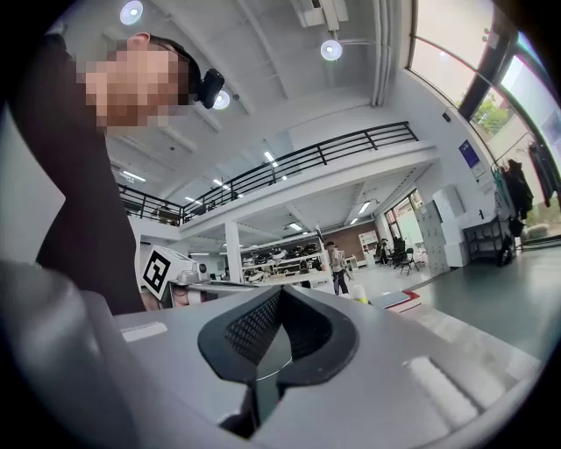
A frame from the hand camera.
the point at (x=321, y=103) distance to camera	131.1 inches
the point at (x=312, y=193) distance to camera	106.4 inches
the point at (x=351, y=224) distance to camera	253.3 inches
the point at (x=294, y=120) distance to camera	141.2 inches
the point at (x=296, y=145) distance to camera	139.6 inches
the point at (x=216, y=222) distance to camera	137.6 inches
